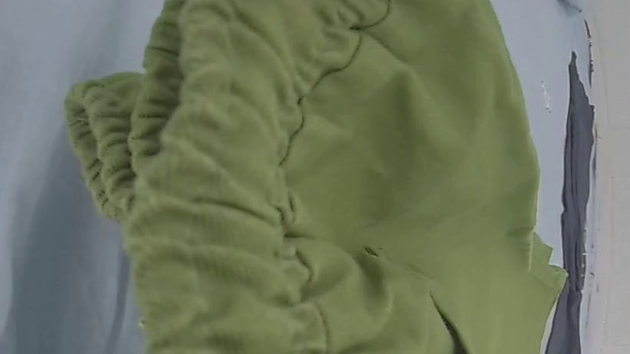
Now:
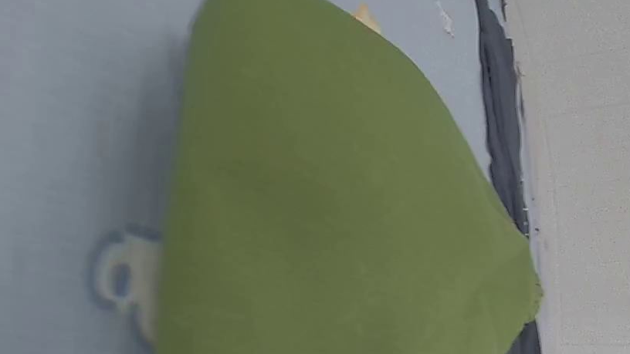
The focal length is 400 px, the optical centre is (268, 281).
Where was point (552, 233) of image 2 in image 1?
[605, 278]
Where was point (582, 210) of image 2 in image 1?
out of view
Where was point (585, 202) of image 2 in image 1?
out of view
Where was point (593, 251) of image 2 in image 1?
out of view
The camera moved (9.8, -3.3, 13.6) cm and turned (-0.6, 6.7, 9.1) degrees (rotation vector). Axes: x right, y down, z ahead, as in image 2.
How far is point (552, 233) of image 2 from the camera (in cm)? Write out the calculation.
Same point in image 1: (605, 278)
Lens distortion: too large to triangulate
Depth ≈ 74.9 cm
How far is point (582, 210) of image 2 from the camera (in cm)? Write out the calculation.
Same point in image 1: out of view, so can't triangulate
Depth ≈ 70.3 cm
